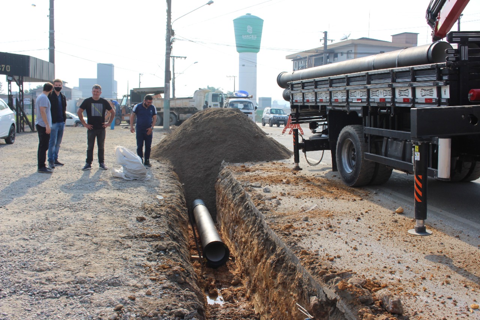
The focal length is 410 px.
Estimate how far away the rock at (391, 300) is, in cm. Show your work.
Endpoints: (381, 289), (401, 314)
Physical size: about 23.7 cm
Apparent size = sqrt((401 - 381)^2 + (314 - 289)^2) = 32 px
Distance = focal length * physical size / apparent size = 410 * 23.7 / 32 = 303.7 cm
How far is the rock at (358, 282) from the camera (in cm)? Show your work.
Endpoints: (348, 280), (366, 283)
Physical size: about 15.3 cm
Apparent size = sqrt((366 - 348)^2 + (283 - 280)^2) = 18 px
Distance = focal length * physical size / apparent size = 410 * 15.3 / 18 = 348.5 cm
